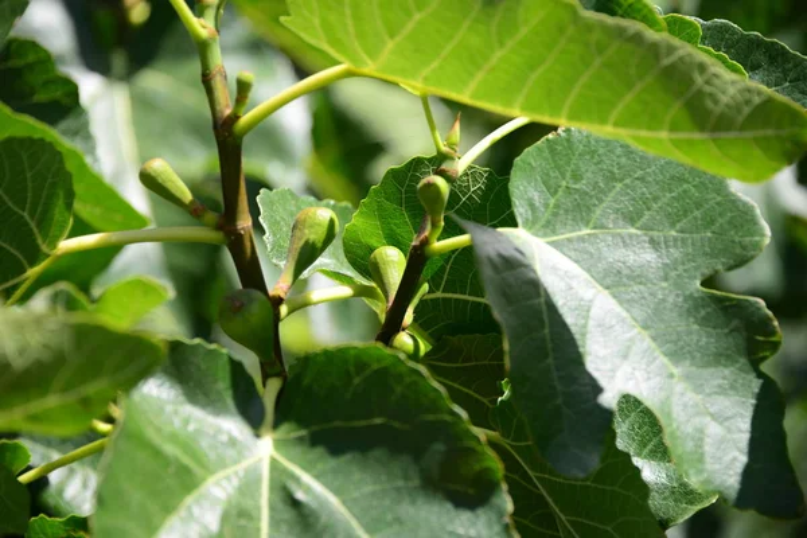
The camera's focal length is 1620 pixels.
> In three-dimensional space, how far apart are the background leaf at 644,297 and the leaf stalk at 63,460? No need to be exact. Don't use digits.
Eighteen centimetres
> Are the camera and the young green fig at 307,244 separated by more than 30 centimetres? Yes or no?
Yes
> Give me the depth of the background leaf at 644,297. No need to be exact. Don't use digits.
Forty-seven centimetres
> What is the direct line distance between the point at 35,350 and the young green fig at 307,244? No need to be exact. Don't use digits.
Twelve centimetres
> Checking: how far is the leaf stalk at 63,460 from my camera right now? No need to be exact. Don't use digits.
Forty-nine centimetres
> How far away does the point at 35,350 sit from the point where this was shot? No need to be exact. Don't use digits.
Forty centimetres
> does the point at 595,378 exceed 100 centimetres in distance from the camera
Yes or no?
No
> The point at 722,147 — depth? No need to be exact. Don't use digits.
Forty-four centimetres
